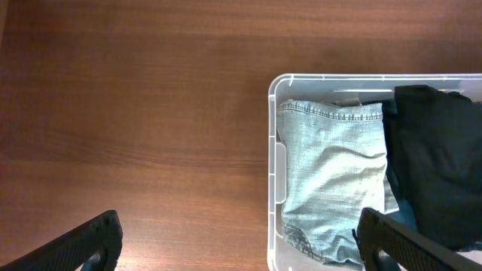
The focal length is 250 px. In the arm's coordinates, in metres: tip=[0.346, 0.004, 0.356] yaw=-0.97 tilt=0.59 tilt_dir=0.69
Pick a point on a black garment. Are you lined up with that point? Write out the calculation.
Black garment: pixel (434, 129)
Going straight down, the gripper lands at: (253, 180)
Error right in the picture ≈ 0.231 m
Error up in the picture ≈ 0.074 m
Picture right, in the arm's axes = (cos(yaw), sin(yaw)) = (cos(-0.97), sin(-0.97)) = (0.565, -0.825)
Picture up, in the arm's axes = (-sin(yaw), cos(yaw)) = (0.825, 0.565)
Move = error right × picture right + error up × picture up = 0.231 × (0.565, -0.825) + 0.074 × (0.825, 0.565) = (0.192, -0.149) m
Goal = tip + move = (0.346, 0.004) + (0.192, -0.149) = (0.538, -0.145) m
Distance to move = √(0.192² + (-0.149)²) = 0.243 m
Lined up (within 0.02 m)? 0.243 ≥ 0.02, so no
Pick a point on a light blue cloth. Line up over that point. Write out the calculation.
Light blue cloth: pixel (332, 136)
Going straight down, the gripper lands at: (253, 180)
Error right in the picture ≈ 0.121 m
Error up in the picture ≈ 0.071 m
Picture right, in the arm's axes = (cos(yaw), sin(yaw)) = (cos(-0.97), sin(-0.97)) = (0.565, -0.825)
Picture up, in the arm's axes = (-sin(yaw), cos(yaw)) = (0.825, 0.565)
Move = error right × picture right + error up × picture up = 0.121 × (0.565, -0.825) + 0.071 × (0.825, 0.565) = (0.127, -0.060) m
Goal = tip + move = (0.346, 0.004) + (0.127, -0.060) = (0.473, -0.056) m
Distance to move = √(0.127² + (-0.060)²) = 0.140 m
Lined up before the move (within 0.02 m)? 0.140 ≥ 0.02, so no
